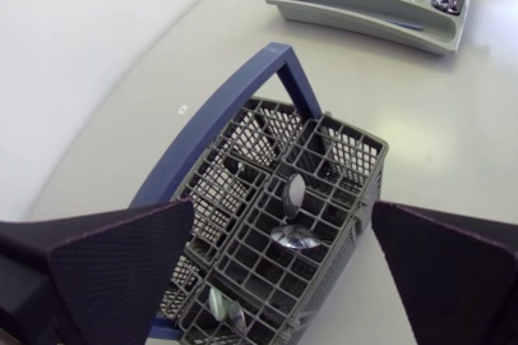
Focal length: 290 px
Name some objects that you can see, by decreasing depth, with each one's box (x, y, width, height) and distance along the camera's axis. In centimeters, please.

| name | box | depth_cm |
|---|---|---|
| metal spoon | [282, 174, 24, 44] | 19.3 |
| metal spoon | [272, 225, 48, 24] | 18.8 |
| metal spoon | [227, 302, 21, 34] | 16.5 |

